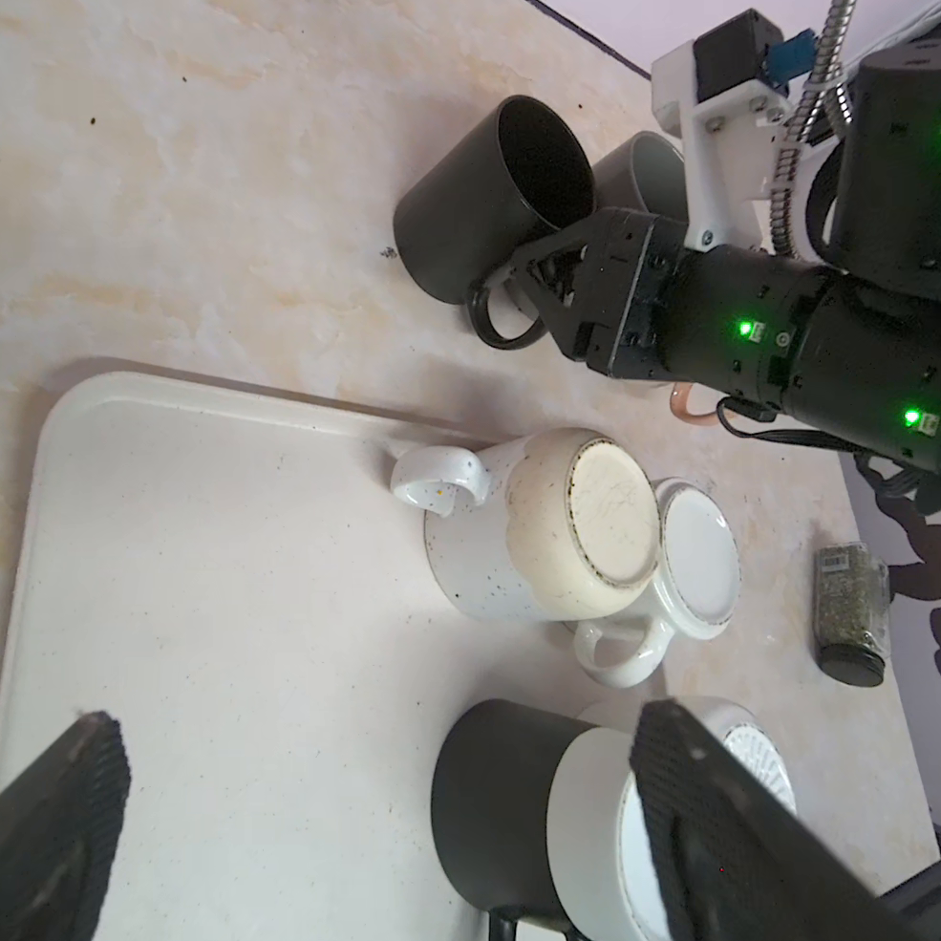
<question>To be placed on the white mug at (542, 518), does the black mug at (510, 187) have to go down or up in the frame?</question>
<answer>down</answer>
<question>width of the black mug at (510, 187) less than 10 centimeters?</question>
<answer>yes</answer>
